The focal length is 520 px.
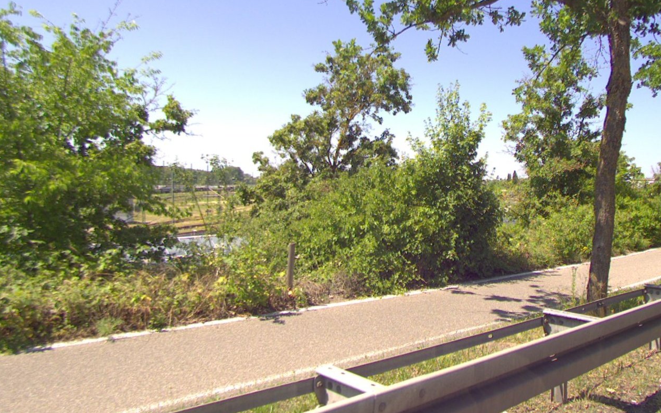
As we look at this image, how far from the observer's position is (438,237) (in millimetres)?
8334

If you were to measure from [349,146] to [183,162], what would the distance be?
33.3ft

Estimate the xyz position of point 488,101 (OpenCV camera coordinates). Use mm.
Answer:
(2974, -1895, 9575)

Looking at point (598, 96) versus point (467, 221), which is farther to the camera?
point (598, 96)

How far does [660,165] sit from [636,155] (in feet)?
72.5

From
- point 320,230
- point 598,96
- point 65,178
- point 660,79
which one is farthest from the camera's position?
point 598,96

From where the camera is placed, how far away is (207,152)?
25.5ft

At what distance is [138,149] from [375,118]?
9174 mm

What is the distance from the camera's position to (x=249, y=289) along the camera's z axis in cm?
594

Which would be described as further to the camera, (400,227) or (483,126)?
(483,126)

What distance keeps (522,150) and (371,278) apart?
429 inches

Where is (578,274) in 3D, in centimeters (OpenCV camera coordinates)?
(289, 76, 586)

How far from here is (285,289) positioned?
636cm

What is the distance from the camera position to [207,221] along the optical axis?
25.2 ft

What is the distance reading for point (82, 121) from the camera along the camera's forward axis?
708 cm

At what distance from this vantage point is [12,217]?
6882 millimetres

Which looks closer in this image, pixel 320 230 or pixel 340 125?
pixel 320 230

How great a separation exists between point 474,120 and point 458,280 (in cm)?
282

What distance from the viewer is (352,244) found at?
7953mm

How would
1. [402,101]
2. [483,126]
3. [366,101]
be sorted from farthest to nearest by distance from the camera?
[366,101] > [402,101] > [483,126]

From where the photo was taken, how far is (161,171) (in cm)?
640

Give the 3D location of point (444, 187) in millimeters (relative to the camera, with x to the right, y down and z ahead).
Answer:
(1910, -298, 8601)

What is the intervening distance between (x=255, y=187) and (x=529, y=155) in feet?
28.7
